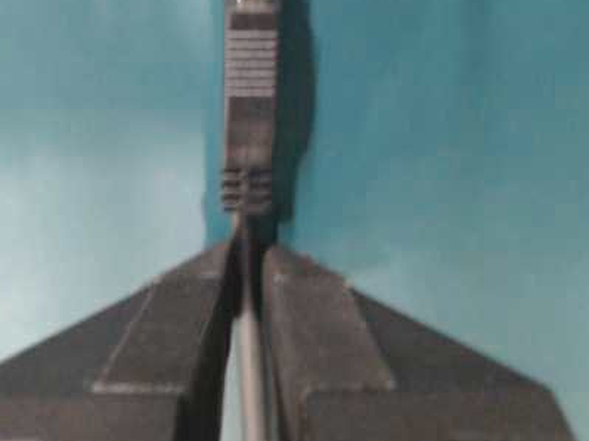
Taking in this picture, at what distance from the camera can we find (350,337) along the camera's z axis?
4.05 inches

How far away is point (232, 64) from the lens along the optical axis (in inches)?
6.31

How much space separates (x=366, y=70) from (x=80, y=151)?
5.0 cm

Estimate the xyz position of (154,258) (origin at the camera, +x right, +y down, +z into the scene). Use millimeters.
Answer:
(-25, 7, 171)

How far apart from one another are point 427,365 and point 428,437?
16 mm

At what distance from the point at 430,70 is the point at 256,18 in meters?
0.030

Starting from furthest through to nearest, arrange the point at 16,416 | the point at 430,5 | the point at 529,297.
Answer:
1. the point at 529,297
2. the point at 430,5
3. the point at 16,416

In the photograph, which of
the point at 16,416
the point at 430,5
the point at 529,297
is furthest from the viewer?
the point at 529,297

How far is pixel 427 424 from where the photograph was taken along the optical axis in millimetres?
80

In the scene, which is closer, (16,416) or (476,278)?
(16,416)

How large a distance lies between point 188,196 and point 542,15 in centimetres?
6.4

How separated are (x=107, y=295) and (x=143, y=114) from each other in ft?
0.121

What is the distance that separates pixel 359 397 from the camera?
0.084m

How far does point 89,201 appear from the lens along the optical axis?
165mm

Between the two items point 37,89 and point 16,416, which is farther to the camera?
point 37,89

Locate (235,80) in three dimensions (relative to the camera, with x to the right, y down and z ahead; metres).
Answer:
(-0.010, -0.023, 0.161)

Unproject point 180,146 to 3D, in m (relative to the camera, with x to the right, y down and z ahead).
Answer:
(-0.019, -0.012, 0.160)

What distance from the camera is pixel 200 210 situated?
0.545 ft

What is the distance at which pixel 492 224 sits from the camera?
0.548 feet

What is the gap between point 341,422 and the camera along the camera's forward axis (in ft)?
0.261

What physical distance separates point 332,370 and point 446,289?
8.5 centimetres

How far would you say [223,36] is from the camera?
0.151 metres
